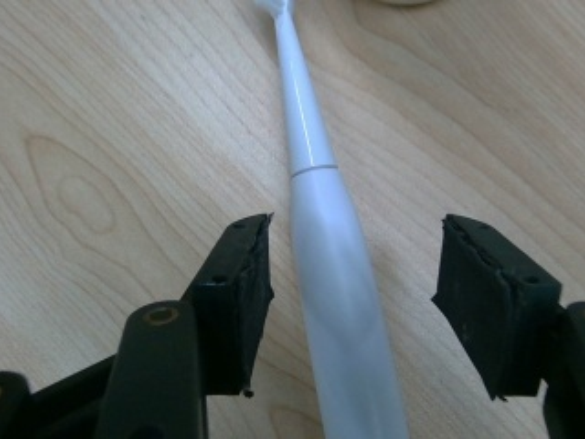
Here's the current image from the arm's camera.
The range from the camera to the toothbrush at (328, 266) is 9.8 centimeters.
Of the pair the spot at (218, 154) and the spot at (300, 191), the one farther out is the spot at (218, 154).
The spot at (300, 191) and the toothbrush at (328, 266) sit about 2.3 centimeters from each other.
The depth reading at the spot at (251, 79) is 14.9 centimeters.
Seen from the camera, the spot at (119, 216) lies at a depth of 14.3 centimeters.
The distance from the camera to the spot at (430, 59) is 14.9 centimeters.
